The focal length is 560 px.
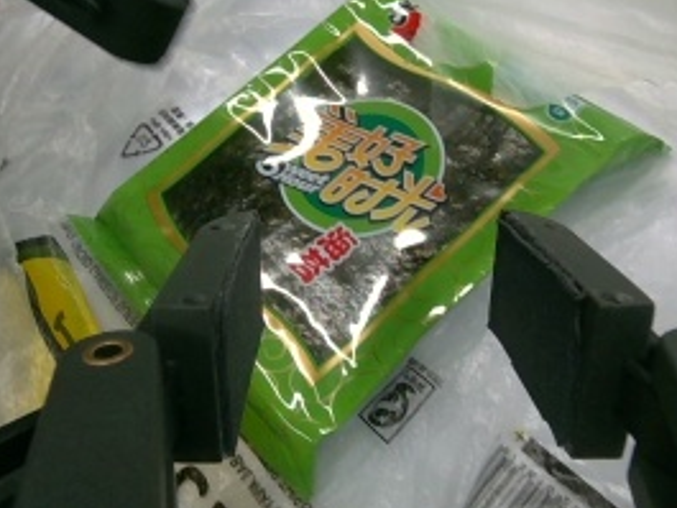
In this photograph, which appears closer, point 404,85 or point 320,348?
point 320,348

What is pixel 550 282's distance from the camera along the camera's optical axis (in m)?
0.080

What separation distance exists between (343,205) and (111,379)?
10.5 centimetres

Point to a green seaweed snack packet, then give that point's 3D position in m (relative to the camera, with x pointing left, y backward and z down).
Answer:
[369, 187], at (-0.009, -0.163, -0.020)

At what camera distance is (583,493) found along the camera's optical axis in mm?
132

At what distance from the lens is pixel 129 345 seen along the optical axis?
0.229ft

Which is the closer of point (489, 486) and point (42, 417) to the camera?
point (42, 417)

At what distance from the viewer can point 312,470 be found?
134mm

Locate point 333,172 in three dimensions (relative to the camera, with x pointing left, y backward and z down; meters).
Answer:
(0.001, -0.168, -0.025)

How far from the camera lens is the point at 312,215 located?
0.162 meters

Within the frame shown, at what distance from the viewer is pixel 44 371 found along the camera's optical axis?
12.9 cm

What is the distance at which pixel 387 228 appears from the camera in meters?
0.156

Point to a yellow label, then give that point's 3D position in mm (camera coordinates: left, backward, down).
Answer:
[47, 276], at (76, -146, 6)

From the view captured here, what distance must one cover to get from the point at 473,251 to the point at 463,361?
30 mm

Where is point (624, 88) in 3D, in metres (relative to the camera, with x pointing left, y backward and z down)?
(-0.099, -0.187, -0.057)

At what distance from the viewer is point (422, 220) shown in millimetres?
154

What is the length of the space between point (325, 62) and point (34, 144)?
105 millimetres

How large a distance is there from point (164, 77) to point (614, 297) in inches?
7.66

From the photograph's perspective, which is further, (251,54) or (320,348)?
(251,54)
